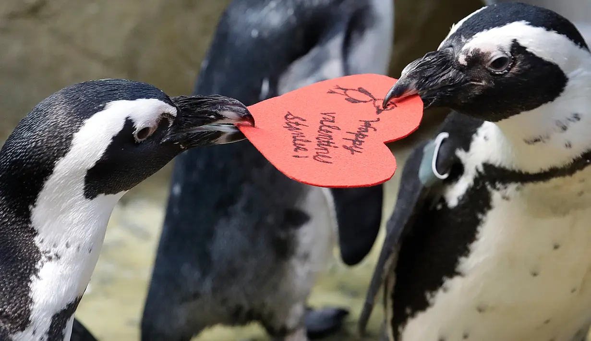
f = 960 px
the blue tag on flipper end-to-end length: 4.5 centimetres.
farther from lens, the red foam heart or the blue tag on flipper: The blue tag on flipper.
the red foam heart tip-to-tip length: 11.3 centimetres.
